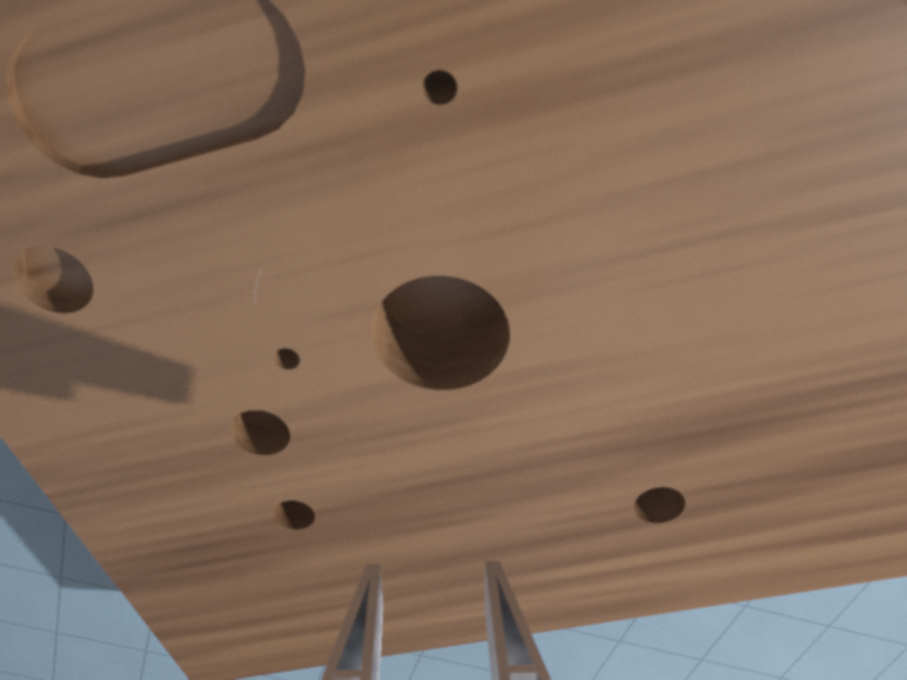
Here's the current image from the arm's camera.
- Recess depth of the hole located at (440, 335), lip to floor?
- 1.8 cm
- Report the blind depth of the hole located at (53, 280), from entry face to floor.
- 0.5 cm
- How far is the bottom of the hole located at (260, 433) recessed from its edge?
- 0.8 cm
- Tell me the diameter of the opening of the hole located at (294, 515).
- 0.9 cm
